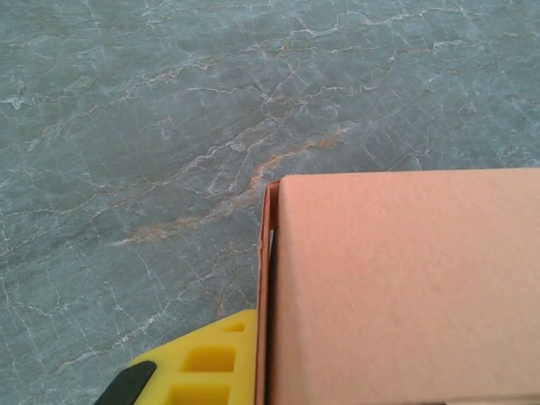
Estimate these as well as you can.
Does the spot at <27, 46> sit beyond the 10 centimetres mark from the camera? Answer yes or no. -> Yes.
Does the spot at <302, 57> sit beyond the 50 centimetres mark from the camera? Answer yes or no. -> No.
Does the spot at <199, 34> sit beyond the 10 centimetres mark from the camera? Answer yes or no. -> Yes.
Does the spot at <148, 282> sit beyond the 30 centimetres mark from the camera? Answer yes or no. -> No.
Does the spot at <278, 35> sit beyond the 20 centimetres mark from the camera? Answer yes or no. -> Yes.
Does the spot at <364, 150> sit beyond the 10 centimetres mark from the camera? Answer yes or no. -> Yes.
